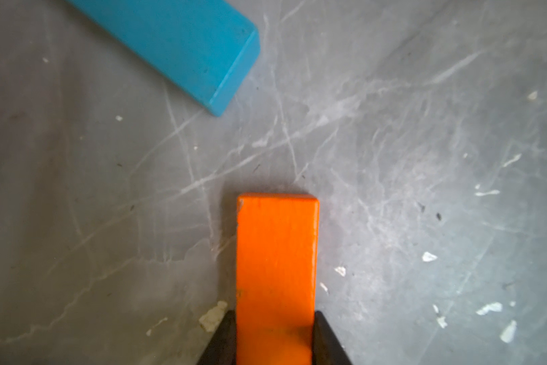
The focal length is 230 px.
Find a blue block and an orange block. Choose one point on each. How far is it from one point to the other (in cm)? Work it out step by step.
Blue block: pixel (192, 38), depth ≈ 7.4 cm
Orange block: pixel (276, 219), depth ≈ 7.8 cm
Gap across the image ≈ 6.2 cm
Depth gap = 7.8 - 7.4 = 0.4 cm
Distance = √(gap across the image² + depth gap²) = √(6.2² + 0.4²) = 6.2 cm
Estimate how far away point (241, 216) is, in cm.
7.8
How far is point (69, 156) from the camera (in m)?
0.091
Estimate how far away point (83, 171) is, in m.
0.092
